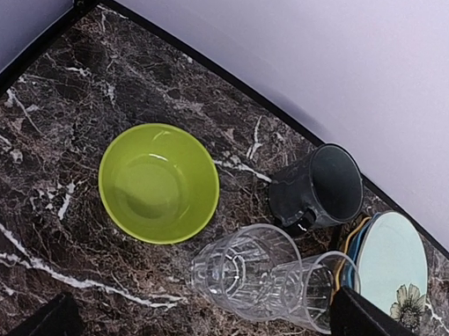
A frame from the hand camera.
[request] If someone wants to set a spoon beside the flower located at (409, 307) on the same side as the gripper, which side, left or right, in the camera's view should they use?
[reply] left
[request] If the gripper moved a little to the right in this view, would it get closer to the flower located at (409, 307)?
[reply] yes
